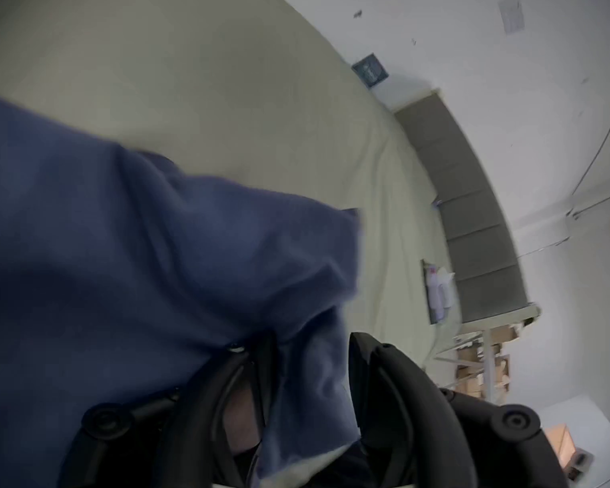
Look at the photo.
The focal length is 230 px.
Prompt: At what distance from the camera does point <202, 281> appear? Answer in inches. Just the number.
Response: 3.5

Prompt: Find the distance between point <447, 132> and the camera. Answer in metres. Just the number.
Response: 0.848

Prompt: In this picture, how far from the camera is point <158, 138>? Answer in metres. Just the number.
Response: 0.103

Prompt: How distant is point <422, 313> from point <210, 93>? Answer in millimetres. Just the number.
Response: 484

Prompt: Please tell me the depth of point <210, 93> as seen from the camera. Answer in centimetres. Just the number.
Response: 14.0

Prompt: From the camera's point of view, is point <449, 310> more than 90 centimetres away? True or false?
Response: False

